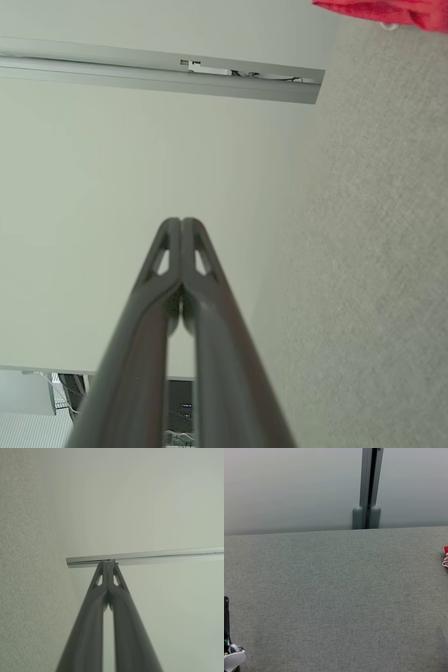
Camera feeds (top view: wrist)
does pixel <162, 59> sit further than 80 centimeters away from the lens no
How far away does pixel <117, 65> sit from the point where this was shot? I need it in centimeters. 61.0
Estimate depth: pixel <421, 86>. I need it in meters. 0.202
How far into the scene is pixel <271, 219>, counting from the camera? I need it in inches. 32.9
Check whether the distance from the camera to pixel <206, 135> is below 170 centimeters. yes
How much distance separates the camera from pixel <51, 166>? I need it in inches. 28.2
